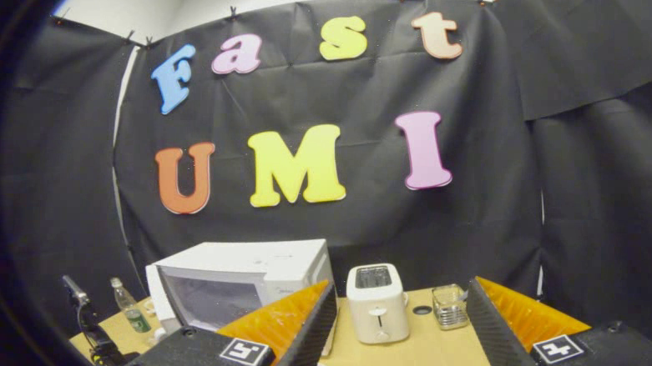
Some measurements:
Is the surface at (300,193) at less than 2 m from the camera? Yes or no?
Answer: Yes
Camera-to-white microwave located at (254,261) range? Tell me briefly.
Answer: Estimated at 0.574 m.
What's the camera depth reading for the surface at (386,361)? Answer in a sentence.
Answer: The surface at (386,361) sits about 0.433 m away.
What's the distance from my viewpoint to the surface at (266,132)? Answer in a sentence.
Answer: It's about 0.965 m away.
Compare the surface at (564,106) with the surface at (186,78): which one is closer to the camera? Tell me briefly.
Answer: The surface at (564,106), I think.
